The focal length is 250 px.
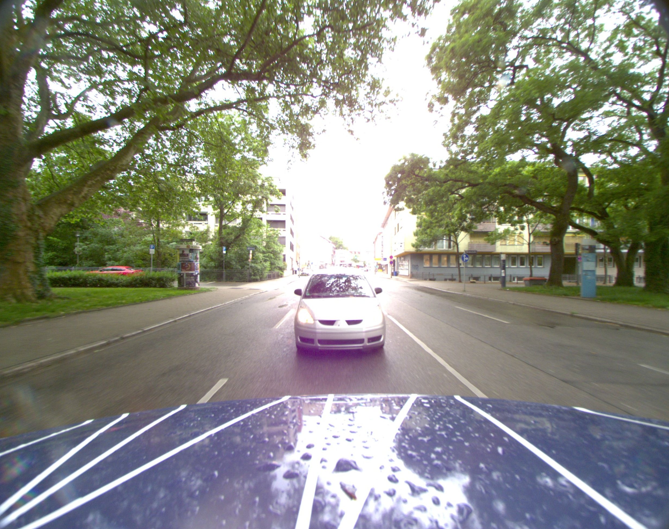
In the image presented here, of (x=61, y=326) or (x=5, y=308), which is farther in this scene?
(x=5, y=308)

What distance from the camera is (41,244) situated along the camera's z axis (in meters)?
8.12

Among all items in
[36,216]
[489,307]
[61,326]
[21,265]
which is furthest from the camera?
[489,307]

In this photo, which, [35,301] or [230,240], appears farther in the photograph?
[230,240]

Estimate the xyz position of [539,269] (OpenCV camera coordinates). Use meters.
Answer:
(29.97, 0.82, 36.29)

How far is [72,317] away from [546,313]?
16.2 meters

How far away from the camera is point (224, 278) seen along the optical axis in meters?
26.0

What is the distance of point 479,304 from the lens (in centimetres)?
1154

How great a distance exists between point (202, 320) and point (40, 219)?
20.8ft

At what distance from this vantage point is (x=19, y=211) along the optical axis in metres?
7.57

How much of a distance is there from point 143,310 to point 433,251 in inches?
1305

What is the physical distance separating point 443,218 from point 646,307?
1388 cm

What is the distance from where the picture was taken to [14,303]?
23.8ft

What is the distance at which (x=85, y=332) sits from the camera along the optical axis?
6.12 metres

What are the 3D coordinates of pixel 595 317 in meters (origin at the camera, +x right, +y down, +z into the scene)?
(8.72, 1.77, 8.28)

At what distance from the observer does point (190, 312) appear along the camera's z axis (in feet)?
30.0

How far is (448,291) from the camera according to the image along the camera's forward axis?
1815cm

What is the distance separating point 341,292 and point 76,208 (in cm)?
1066

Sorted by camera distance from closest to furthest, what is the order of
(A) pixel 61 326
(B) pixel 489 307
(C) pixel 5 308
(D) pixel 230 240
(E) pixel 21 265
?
1. (A) pixel 61 326
2. (C) pixel 5 308
3. (E) pixel 21 265
4. (B) pixel 489 307
5. (D) pixel 230 240

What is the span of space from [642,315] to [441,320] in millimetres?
7035

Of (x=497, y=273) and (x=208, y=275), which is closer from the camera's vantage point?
(x=208, y=275)

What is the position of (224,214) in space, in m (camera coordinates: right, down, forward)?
(-11.66, -5.24, 26.12)

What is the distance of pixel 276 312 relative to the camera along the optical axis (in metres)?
9.33
